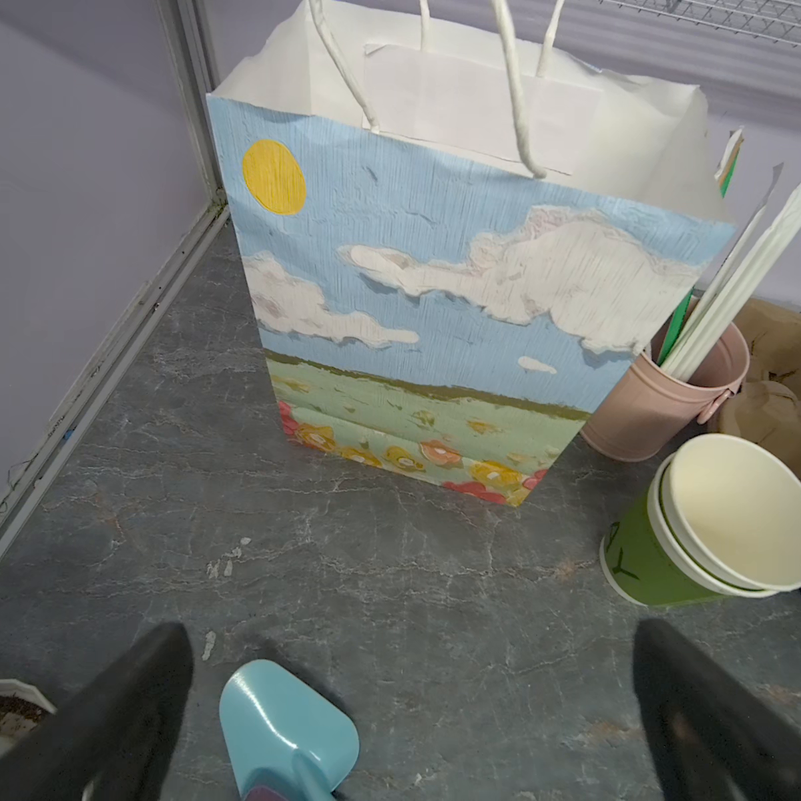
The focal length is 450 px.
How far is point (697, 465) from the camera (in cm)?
30.0
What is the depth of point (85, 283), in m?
0.443
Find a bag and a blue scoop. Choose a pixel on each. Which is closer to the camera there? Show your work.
Bag: at (476, 204), depth ≈ 18.0 cm
Blue scoop: at (289, 735), depth ≈ 28.2 cm
Compare the depths: 18.0 < 28.2
Closer to the camera: bag
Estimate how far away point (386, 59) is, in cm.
25.4
